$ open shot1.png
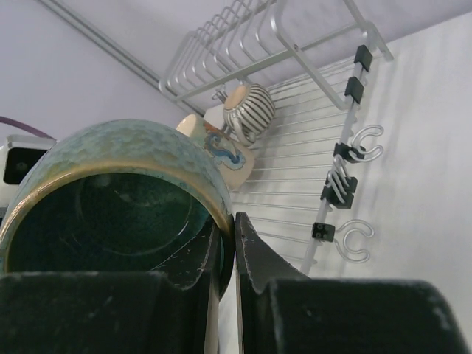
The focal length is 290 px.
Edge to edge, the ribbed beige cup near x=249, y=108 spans 99 mm.
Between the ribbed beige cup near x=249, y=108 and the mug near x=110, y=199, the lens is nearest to the mug.
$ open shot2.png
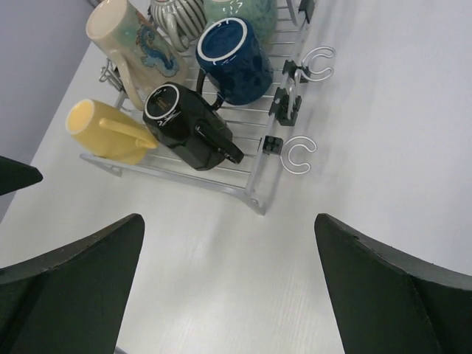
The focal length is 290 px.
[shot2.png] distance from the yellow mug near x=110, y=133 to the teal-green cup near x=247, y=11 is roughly 252 mm
